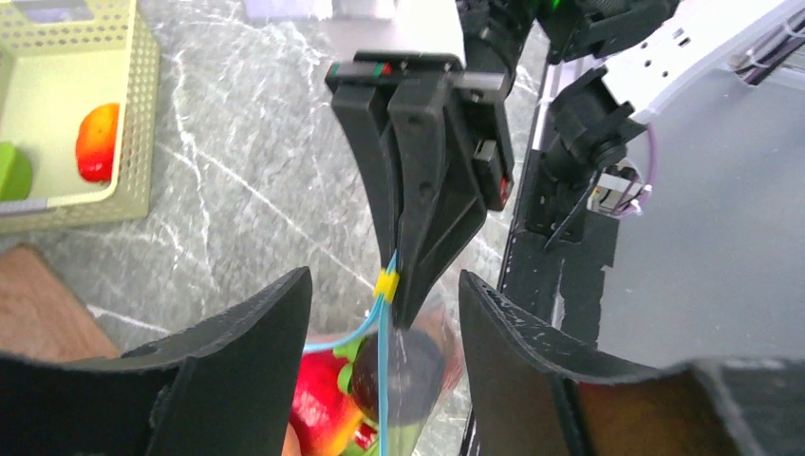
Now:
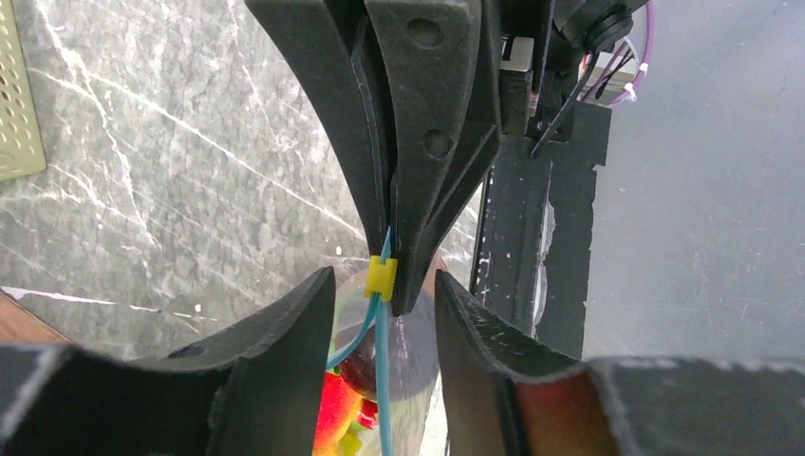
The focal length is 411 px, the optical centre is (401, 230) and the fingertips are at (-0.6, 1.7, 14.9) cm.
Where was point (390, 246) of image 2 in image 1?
[395, 263]
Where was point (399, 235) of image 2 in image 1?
[401, 256]
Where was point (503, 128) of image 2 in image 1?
[485, 203]
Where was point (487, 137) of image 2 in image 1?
[471, 203]
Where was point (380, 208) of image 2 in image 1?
[390, 235]
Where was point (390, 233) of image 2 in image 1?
[396, 254]
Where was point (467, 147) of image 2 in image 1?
[456, 208]
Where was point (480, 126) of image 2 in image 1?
[467, 197]
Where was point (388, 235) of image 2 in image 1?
[394, 255]
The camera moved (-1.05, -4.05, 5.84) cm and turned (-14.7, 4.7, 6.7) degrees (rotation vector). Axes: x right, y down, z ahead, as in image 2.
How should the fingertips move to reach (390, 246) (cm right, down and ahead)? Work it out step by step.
Same point in image 1: (395, 263)
Lens distortion: small
Corrected for the turn = (395, 263) rotated by (14.7, -4.7, -6.7) degrees = (358, 159)
Shift in y = 159 - 246 = -87 px
Pixels from centre = 159 - 230 = -71 px
Depth = (focal length * move down - pixels from centre * move ahead) / shift = (411 * (-4.05) - (-71) * 5.84) / (-87) = (-1664.55 - (-414.64)) / (-87) = -1249.91 / (-87) = 14.4 cm
Right of the camera = (x - centre x) * depth / focal length = (390 - 401) * 14.4 / 411 = -0.4 cm
Down from the camera = (y - centre y) * depth / focal length = (246 - 230) * 14.4 / 411 = 0.6 cm
Offset = (right, down, depth) - fingertips = (-0.4, 0.6, 14.4) - (-0.6, 1.7, 14.9) = (0.2, -1.1, -0.5) cm
Between the fingers? maybe
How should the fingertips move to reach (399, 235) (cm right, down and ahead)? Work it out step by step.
Same point in image 1: (401, 256)
Lens distortion: small
Corrected for the turn = (401, 256) rotated by (14.7, -4.7, -6.7) degrees = (364, 151)
Shift in y = 151 - 235 = -84 px
Pixels from centre = 151 - 230 = -79 px
Depth = (focal length * move down - pixels from centre * move ahead) / shift = (411 * (-4.05) - (-79) * 5.84) / (-84) = (-1664.55 - (-461.36)) / (-84) = -1203.19 / (-84) = 14.3 cm
Right of the camera = (x - centre x) * depth / focal length = (399 - 401) * 14.3 / 411 = -0.1 cm
Down from the camera = (y - centre y) * depth / focal length = (235 - 230) * 14.3 / 411 = 0.2 cm
Offset = (right, down, depth) - fingertips = (-0.1, 0.2, 14.3) - (-0.6, 1.7, 14.9) = (0.5, -1.5, -0.6) cm
Between the fingers? maybe
